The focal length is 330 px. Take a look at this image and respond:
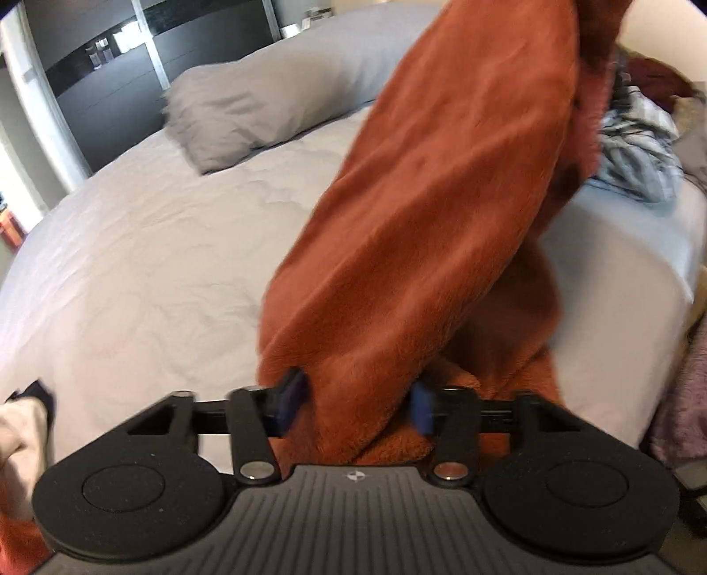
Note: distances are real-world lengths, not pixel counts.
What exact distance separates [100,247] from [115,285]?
20.6cm

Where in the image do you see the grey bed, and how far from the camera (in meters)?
(155, 265), 0.434 meters

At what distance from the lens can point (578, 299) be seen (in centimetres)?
26.9

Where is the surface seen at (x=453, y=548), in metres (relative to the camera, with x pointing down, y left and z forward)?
(0.041, -0.016, 0.040)

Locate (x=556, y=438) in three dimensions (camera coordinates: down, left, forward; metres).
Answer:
(0.035, -0.049, 0.064)

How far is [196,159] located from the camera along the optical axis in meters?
0.603

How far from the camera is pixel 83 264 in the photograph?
510 millimetres

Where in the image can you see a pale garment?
(22, 438)

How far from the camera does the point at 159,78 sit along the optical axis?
5.318ft

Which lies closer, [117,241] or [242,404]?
[242,404]

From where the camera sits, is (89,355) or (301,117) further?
(301,117)

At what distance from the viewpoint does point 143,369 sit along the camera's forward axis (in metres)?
0.304

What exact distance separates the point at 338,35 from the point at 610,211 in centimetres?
74.9

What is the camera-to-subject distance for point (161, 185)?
654 mm

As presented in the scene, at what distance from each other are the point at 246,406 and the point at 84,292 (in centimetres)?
56.9

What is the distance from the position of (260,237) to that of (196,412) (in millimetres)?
359

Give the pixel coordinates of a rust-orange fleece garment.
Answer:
(441,212)

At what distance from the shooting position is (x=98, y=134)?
157.9cm

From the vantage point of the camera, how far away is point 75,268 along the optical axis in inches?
20.15

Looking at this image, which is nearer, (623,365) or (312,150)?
(623,365)
